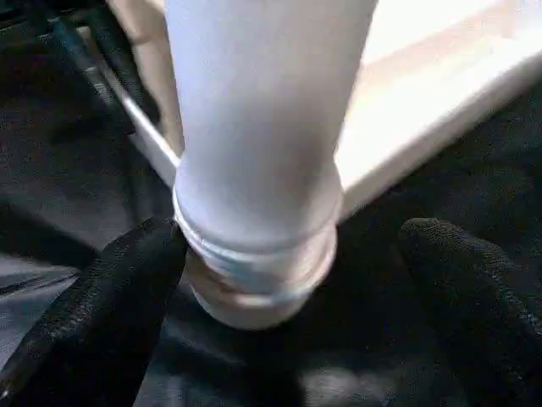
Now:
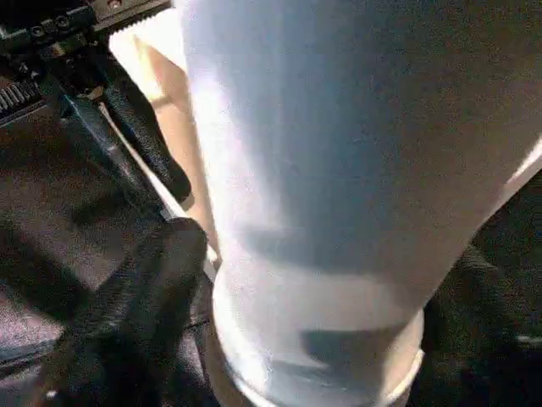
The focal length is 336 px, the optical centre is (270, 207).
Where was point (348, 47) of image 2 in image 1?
out of view
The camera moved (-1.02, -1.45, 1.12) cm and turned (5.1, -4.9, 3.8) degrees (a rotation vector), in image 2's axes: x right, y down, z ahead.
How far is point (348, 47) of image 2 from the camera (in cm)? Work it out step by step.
In image 1: out of view, so can't triangulate
Depth by eye ~ 3.6 cm
